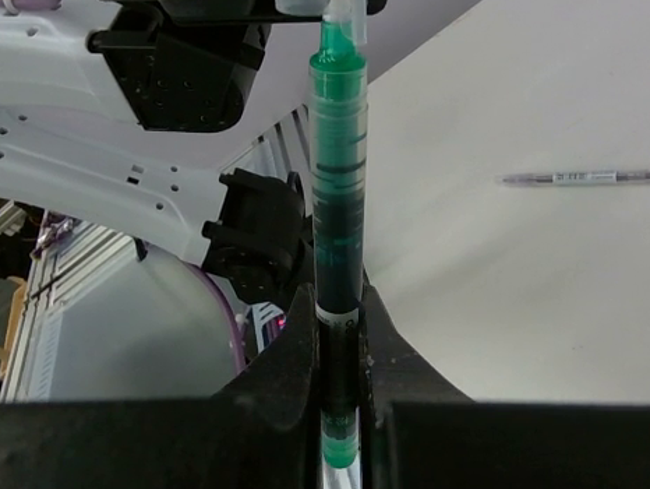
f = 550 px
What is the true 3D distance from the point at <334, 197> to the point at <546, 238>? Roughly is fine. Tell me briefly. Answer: That's roughly 36 centimetres.
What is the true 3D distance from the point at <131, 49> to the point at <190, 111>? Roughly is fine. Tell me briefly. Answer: That's roughly 4 centimetres.
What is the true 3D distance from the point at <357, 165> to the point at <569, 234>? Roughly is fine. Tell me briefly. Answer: That's roughly 36 centimetres.
